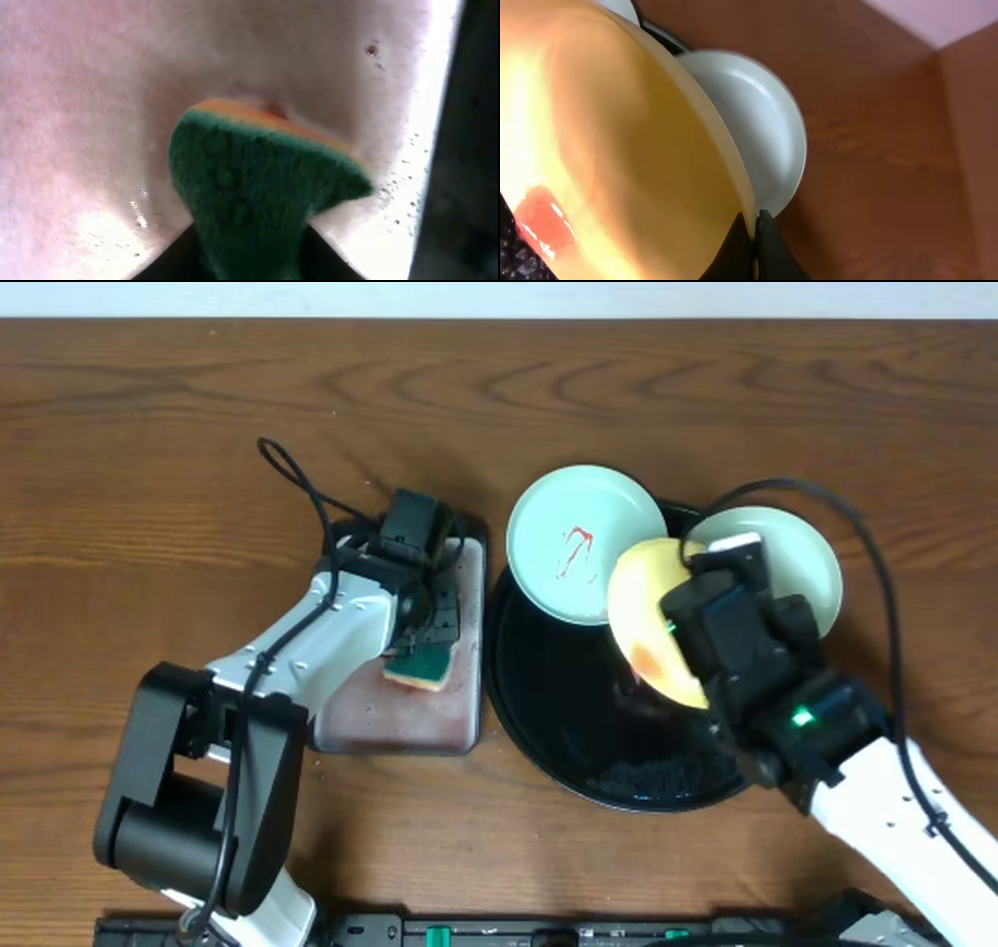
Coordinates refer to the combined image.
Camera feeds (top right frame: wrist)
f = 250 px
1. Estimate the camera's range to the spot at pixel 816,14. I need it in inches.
Depth: 17.4 in.
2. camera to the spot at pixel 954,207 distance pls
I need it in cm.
49.7 cm, roughly.
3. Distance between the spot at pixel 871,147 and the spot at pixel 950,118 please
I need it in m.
About 0.322 m apart.
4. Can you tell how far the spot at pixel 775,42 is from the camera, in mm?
376 mm, roughly.
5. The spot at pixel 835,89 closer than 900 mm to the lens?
yes
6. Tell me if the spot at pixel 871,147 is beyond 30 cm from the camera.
yes
